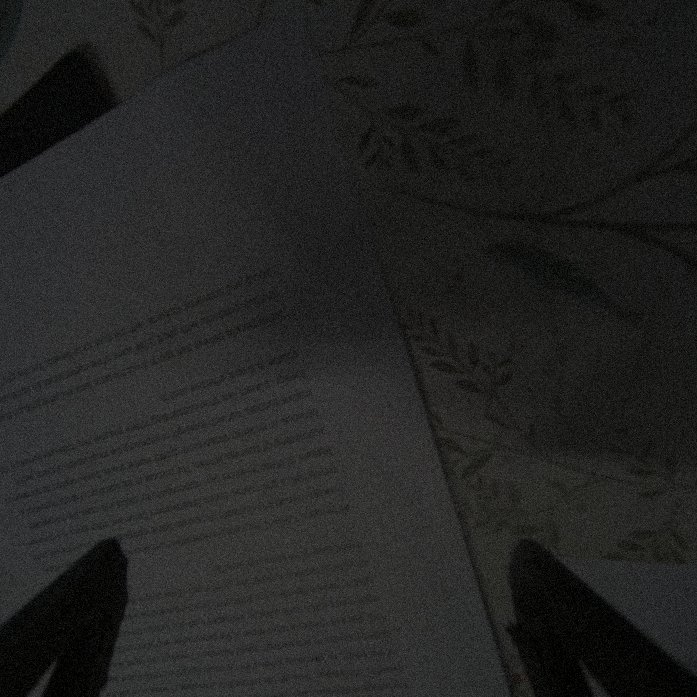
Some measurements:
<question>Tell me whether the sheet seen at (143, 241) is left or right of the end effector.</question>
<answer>Left.</answer>
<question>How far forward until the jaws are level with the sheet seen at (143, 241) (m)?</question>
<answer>0.073m.</answer>
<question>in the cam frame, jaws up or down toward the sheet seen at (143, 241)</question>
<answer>Up.</answer>
